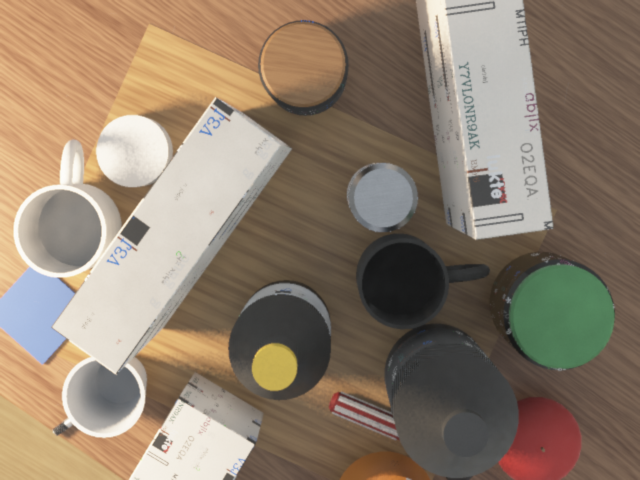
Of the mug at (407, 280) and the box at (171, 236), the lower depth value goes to the box.
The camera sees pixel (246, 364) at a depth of 1.19 m.
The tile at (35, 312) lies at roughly 1.40 m from the camera.
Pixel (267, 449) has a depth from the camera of 1.41 m.
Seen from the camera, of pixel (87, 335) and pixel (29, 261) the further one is pixel (29, 261).
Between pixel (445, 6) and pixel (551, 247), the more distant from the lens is pixel (551, 247).
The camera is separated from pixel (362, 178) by 1.27 m.
